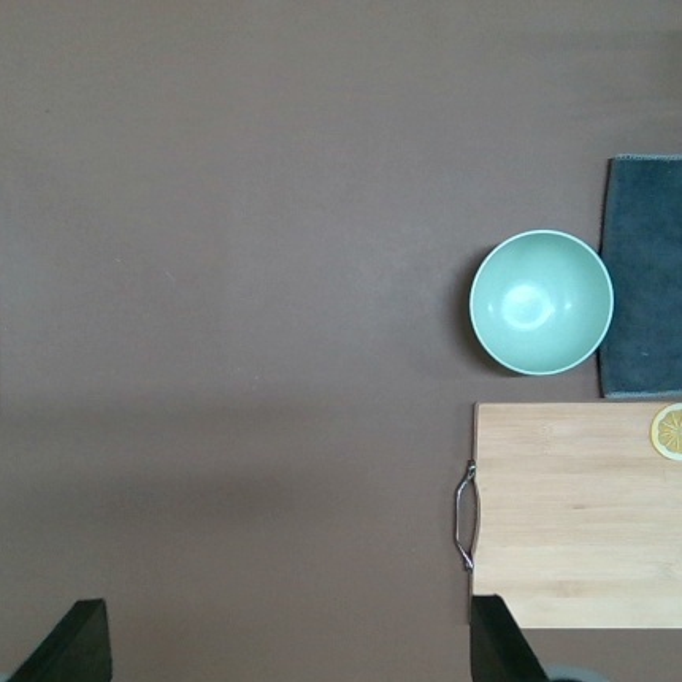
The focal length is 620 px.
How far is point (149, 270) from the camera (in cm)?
61.0
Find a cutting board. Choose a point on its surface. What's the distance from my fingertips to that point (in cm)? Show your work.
Where the fingertips would meet: at (291, 606), depth: about 16.4 cm
Cutting board: at (590, 524), depth: about 62.3 cm
Forward = object depth - fingertip depth = 62.3 - 16.4 = 45.9 cm
Right of the fingertips: about 27.5 cm
Down from the fingertips: about 8.4 cm
Distance = sqrt(forward^2 + right^2 + down^2) = sqrt(45.9^2 + 27.5^2 + 8.4^2) = 54.2 cm
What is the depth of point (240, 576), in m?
0.639
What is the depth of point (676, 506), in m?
0.621
